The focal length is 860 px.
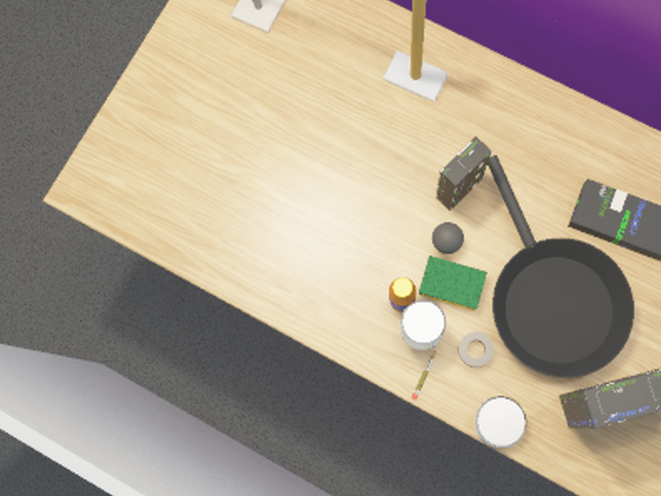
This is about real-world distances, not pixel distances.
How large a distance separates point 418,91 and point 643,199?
0.45 metres

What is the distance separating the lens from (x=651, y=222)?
147.6cm

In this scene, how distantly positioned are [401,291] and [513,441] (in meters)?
0.32

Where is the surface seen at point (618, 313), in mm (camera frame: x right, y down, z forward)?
(497, 112, 1472)

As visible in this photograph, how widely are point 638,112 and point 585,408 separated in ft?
2.35

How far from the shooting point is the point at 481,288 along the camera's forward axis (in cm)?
148.3

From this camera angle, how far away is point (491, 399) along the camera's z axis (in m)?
1.44

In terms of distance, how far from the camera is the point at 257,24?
1631 mm

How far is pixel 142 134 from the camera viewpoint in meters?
1.62

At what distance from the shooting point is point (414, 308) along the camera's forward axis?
1.41 m

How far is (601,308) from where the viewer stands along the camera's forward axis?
4.881ft

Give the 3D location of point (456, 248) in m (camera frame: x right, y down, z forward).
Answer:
(0.219, 0.000, 1.490)

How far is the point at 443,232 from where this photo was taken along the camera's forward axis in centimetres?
148.4
